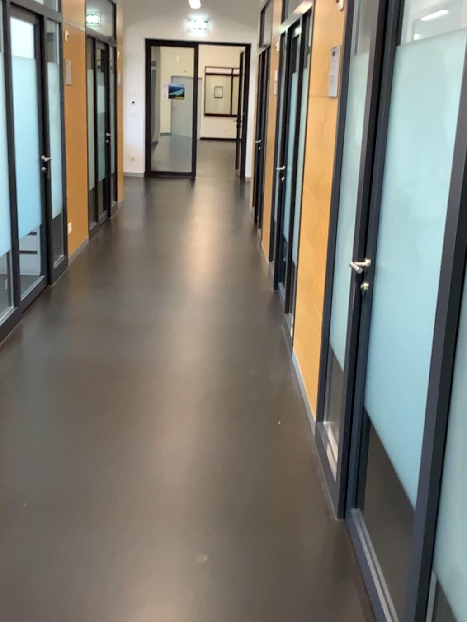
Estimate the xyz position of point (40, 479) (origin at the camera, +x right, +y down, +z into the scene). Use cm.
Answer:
(-78, 67, 297)

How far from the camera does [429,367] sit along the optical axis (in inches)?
65.9

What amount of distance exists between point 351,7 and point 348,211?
2.30ft

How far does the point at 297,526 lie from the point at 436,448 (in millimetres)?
1177

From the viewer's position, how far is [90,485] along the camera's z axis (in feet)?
9.65

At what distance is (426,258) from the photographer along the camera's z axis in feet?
6.09

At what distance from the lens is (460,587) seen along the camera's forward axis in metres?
1.56

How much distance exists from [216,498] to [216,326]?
2170 mm

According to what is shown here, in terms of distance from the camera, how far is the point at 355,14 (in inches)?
93.8

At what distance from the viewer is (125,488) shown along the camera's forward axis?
2.93m

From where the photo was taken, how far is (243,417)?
11.8ft

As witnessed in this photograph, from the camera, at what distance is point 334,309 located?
318 centimetres

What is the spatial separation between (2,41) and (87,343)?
1.91m

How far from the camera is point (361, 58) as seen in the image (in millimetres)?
2366

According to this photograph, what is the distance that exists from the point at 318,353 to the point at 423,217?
184 cm

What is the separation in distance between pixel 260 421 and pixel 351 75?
1.79 meters

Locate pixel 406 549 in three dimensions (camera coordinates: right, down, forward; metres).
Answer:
(0.53, 0.73, 2.24)

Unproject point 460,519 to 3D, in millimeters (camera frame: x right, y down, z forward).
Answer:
(487, 446, 1560)
